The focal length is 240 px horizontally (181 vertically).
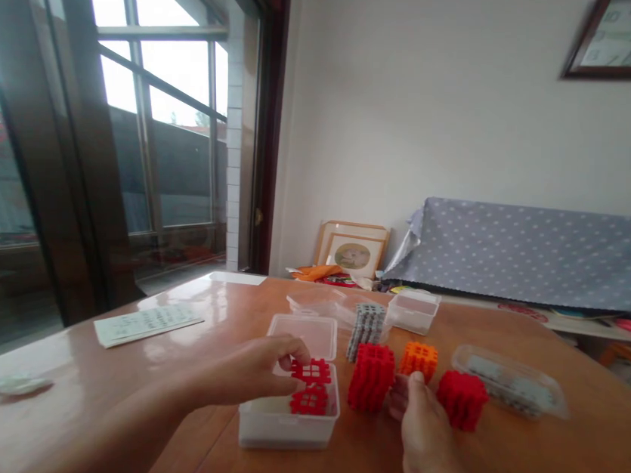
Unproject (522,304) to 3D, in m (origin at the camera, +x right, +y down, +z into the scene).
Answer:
(1.312, 0.573, 1.364)

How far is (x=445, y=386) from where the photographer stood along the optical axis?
0.33m

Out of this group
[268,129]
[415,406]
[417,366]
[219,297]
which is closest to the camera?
[415,406]

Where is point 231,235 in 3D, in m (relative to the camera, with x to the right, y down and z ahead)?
(-0.585, 0.004, 1.770)

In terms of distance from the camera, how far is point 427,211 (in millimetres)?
1342

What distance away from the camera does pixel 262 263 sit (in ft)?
5.62

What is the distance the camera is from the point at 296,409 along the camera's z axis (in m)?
0.32

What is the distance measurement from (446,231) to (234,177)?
4.432ft

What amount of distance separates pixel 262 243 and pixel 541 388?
154.0cm

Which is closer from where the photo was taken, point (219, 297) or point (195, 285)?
point (219, 297)

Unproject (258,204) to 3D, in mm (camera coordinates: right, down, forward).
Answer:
(-349, -256, 1577)

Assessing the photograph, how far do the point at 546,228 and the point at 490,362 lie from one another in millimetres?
1298

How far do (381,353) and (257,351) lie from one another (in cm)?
19.9

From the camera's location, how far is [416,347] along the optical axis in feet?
1.34

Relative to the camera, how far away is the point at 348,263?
169.2 cm

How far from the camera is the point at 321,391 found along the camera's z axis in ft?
1.14

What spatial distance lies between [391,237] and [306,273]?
69.4 cm

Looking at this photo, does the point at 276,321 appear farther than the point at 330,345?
Yes

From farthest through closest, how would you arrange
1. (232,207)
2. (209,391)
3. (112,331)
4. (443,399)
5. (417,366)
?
1. (232,207)
2. (112,331)
3. (417,366)
4. (443,399)
5. (209,391)

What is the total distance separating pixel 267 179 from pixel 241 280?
3.049 ft

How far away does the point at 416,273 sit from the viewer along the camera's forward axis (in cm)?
143.9

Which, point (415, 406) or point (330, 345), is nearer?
point (415, 406)

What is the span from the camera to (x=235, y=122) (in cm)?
155.3
